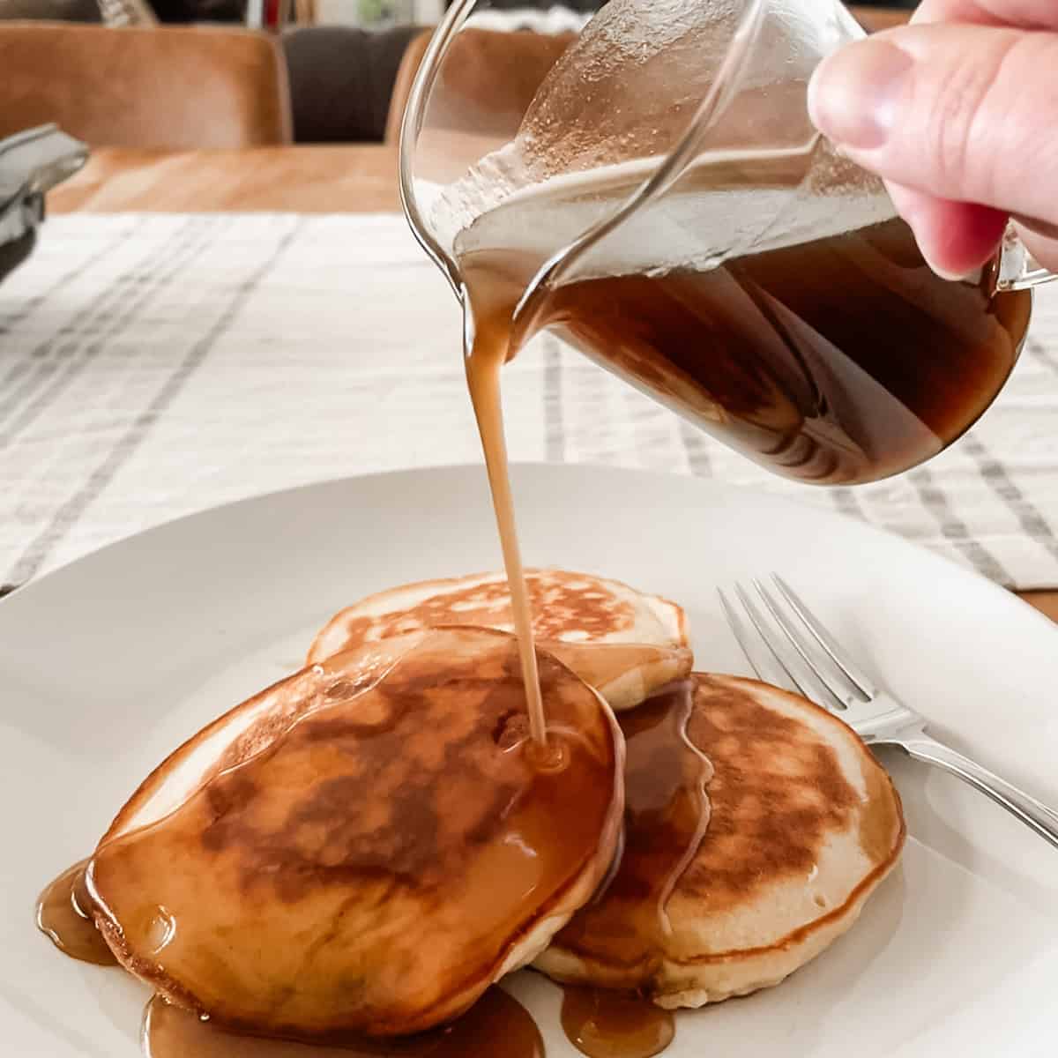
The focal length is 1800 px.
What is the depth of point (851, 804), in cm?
37.0
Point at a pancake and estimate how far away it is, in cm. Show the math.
Position in the image: (365, 840)
Opposite edges: (107, 942), (619, 739)
Span in the image = sqrt((619 - 107)**2 + (942 - 739)**2) = 551 px
Physical span ~ 10.5 cm
Distance from the camera = focal length * physical span / span in the image = 1800 * 10.5 / 551 = 34.3 cm
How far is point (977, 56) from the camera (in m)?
0.293
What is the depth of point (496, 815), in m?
0.341
